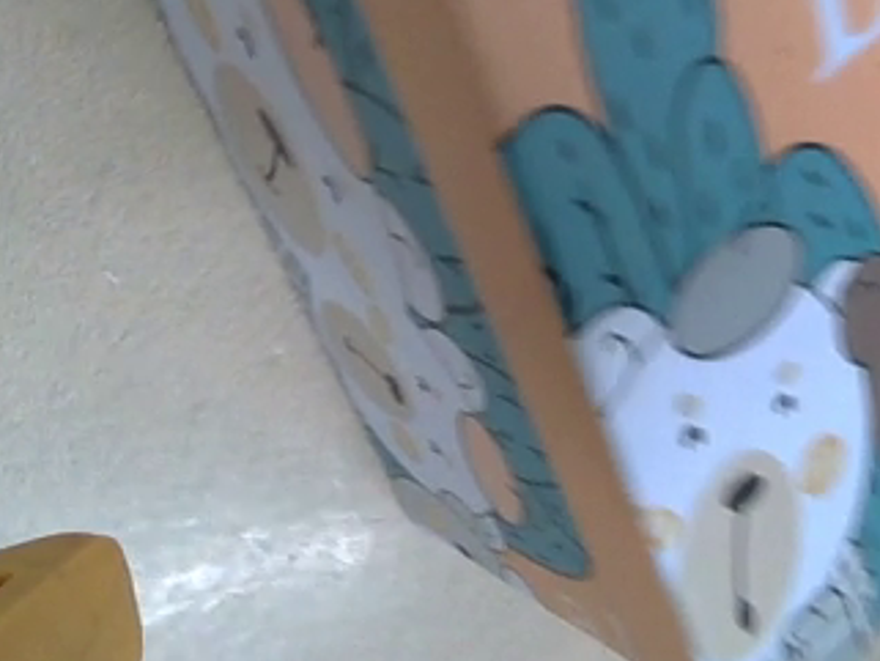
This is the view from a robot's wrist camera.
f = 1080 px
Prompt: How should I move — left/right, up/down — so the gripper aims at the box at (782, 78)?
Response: right by 0.023 meters, then up by 0.029 meters

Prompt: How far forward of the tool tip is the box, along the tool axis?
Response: 0.047 meters

